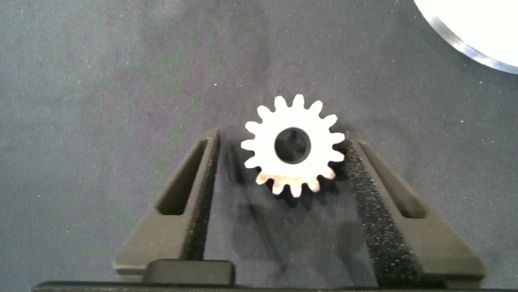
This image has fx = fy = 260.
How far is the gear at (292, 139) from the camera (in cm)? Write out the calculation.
Real span ≈ 3.8 cm
Edges: (291, 190), (294, 97)
Span in the image = √((294 − 291)² + (190 − 97)²) = 93 px
Distance = focal length × real span / span in the image = 260 × 3.8 / 93 = 10.6 cm
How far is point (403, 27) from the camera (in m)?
0.13
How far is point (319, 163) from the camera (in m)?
0.11
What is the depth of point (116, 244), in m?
0.14
